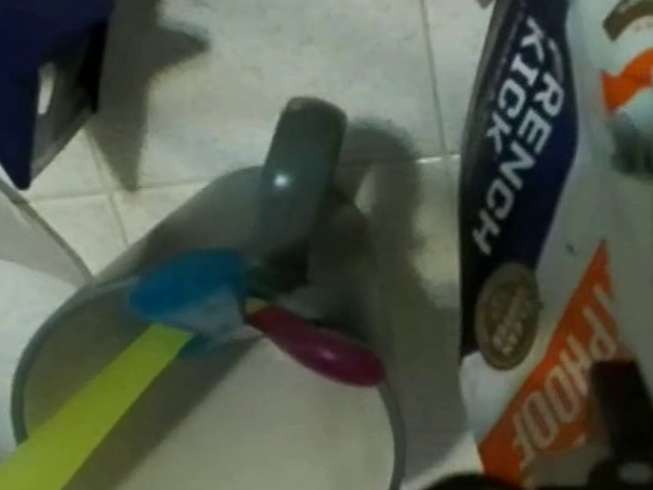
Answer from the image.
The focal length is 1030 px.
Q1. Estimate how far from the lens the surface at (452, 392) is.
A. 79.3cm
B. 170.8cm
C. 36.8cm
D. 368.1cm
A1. C

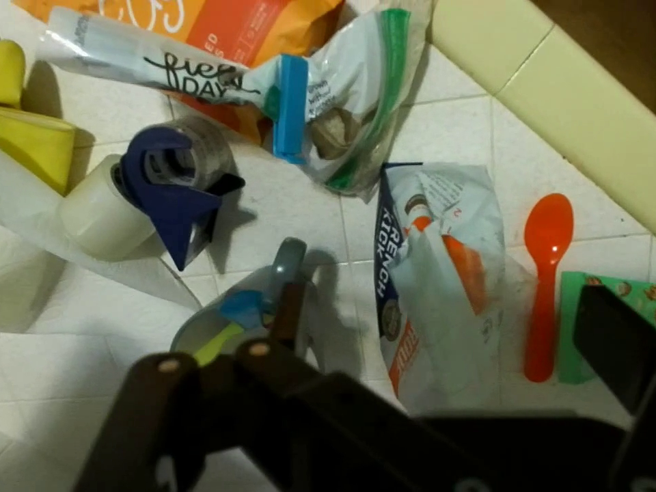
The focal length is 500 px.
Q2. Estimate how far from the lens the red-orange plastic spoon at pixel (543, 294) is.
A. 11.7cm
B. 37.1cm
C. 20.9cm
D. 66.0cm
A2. B

